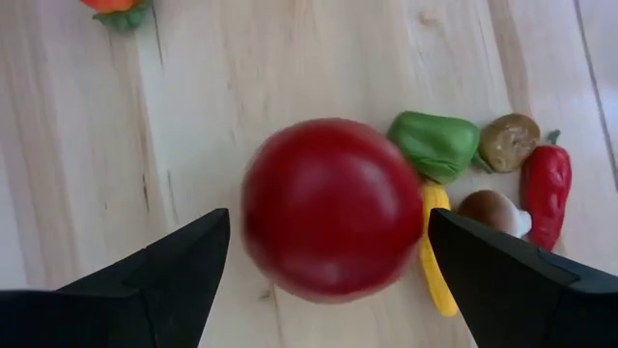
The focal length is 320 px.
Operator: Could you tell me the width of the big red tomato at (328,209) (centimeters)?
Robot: 5.8 centimeters.
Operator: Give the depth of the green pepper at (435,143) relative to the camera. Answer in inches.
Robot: 5.2 inches.
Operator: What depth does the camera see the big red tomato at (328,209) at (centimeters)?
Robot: 9.4 centimeters.
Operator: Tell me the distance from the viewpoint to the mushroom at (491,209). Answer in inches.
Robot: 5.3 inches.
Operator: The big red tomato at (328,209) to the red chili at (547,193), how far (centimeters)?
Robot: 11.4 centimeters.
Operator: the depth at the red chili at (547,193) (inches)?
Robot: 5.6 inches.
